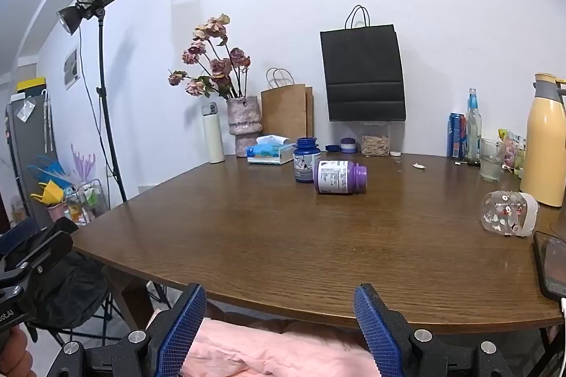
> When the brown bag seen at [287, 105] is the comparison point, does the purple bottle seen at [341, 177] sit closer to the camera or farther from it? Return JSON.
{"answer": "closer"}
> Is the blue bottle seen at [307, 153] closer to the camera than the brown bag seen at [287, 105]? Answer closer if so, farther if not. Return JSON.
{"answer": "closer"}
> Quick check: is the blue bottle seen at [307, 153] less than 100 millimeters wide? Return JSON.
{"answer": true}
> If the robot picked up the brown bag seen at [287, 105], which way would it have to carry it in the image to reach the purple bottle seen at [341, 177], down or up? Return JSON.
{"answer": "down"}
